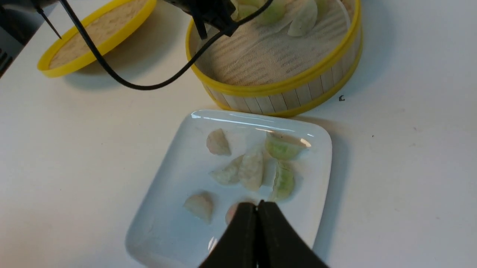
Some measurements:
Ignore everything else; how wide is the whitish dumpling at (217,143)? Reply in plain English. Measured across, the whitish dumpling at (217,143) comes to 0.030 metres.
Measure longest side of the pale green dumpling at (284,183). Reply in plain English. Measured end to end, the pale green dumpling at (284,183) is approximately 0.047 metres.
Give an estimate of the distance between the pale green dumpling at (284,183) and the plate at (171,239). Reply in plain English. The direct distance between the pale green dumpling at (284,183) and the plate at (171,239) works out to 0.167 metres.
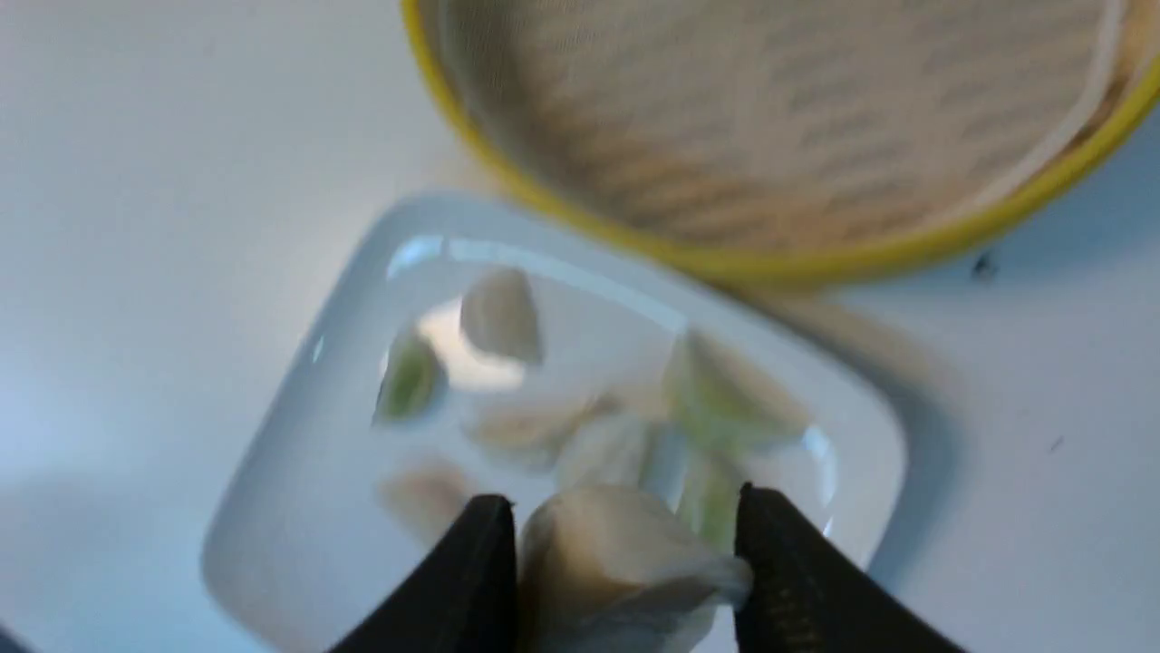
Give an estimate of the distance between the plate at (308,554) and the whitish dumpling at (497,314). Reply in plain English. The direct distance between the plate at (308,554) and the whitish dumpling at (497,314) works out to 0.138 metres.
